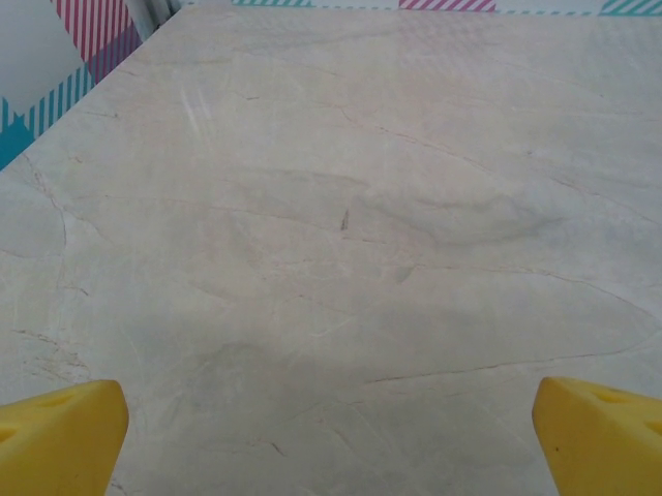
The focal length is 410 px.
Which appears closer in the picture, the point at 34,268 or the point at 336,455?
the point at 336,455

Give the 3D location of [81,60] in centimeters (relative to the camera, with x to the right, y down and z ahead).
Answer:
(-22.2, -17.2, 36.6)

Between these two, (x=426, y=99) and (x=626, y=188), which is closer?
(x=626, y=188)

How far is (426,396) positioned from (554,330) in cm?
6.0

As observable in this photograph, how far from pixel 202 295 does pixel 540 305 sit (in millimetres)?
146

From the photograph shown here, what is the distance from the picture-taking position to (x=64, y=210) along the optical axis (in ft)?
0.73

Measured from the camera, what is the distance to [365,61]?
305 mm

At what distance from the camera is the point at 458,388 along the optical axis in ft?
0.49

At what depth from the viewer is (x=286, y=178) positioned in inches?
8.97

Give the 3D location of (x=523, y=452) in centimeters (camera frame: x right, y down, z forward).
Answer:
(6.6, 6.8, 13.4)

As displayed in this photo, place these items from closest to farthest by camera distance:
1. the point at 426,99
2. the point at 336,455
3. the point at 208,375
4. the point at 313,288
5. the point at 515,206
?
1. the point at 336,455
2. the point at 208,375
3. the point at 313,288
4. the point at 515,206
5. the point at 426,99

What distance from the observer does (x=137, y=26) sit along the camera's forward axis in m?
0.43

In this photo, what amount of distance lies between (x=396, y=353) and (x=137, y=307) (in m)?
0.12

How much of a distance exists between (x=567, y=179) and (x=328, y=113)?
0.15m

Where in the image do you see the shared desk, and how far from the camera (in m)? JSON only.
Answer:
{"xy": [341, 259], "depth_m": 0.190}

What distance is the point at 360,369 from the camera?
15.6 centimetres

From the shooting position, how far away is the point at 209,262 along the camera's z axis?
19.4 cm

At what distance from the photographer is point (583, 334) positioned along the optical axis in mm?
158
